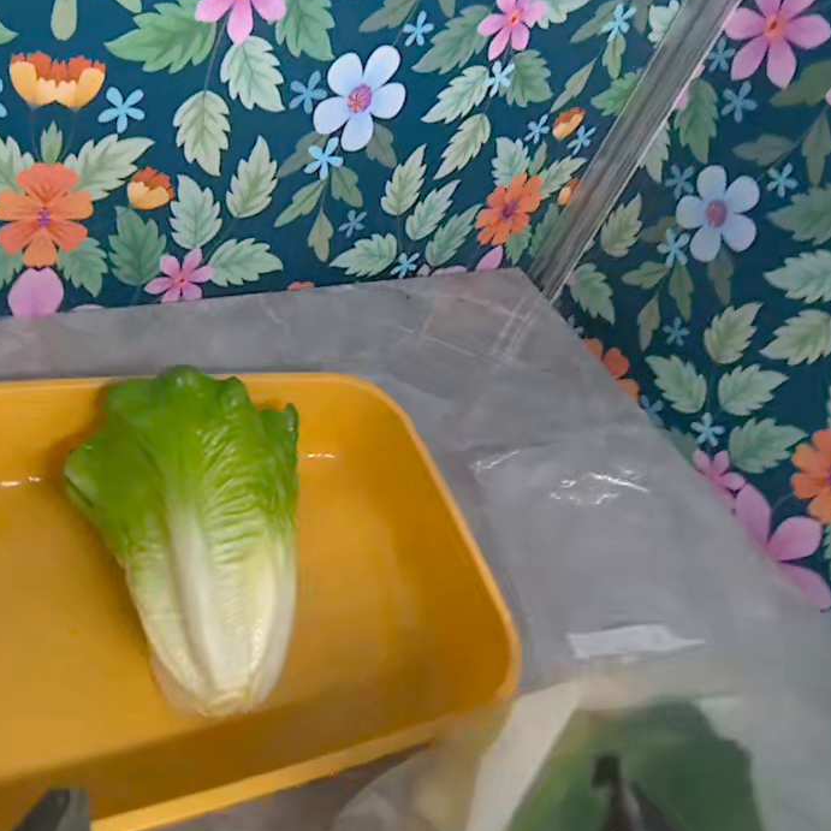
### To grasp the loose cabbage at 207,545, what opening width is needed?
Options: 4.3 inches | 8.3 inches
4.3 inches

